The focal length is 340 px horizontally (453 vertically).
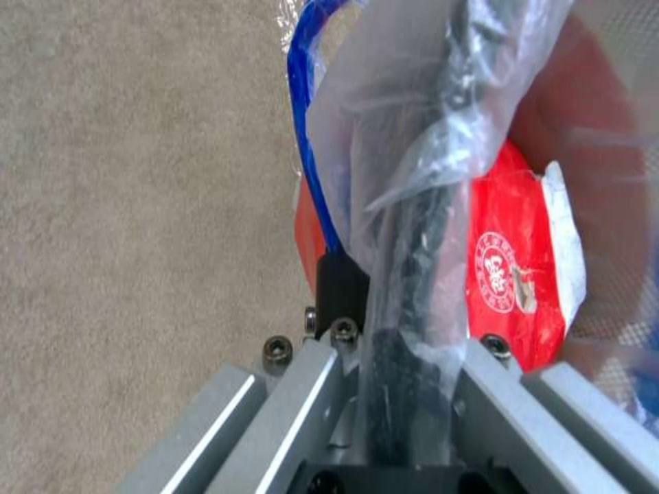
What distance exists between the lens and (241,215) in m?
0.451

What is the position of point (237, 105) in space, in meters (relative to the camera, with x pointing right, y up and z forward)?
(-0.125, 0.146, 0.460)

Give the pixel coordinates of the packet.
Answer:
(512, 267)

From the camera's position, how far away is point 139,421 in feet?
1.304

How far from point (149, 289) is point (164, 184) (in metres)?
0.101

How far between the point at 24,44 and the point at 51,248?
0.605ft

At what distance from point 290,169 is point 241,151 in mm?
68

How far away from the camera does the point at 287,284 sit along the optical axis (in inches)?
18.16

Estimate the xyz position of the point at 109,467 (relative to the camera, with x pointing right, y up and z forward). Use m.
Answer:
(-0.253, -0.192, 0.383)

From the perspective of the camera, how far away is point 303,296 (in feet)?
1.523

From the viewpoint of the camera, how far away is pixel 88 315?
392 millimetres

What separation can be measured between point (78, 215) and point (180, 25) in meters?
0.224

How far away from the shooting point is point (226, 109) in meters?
0.455

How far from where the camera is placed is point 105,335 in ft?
1.296

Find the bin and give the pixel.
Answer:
(590, 116)

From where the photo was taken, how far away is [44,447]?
369 millimetres
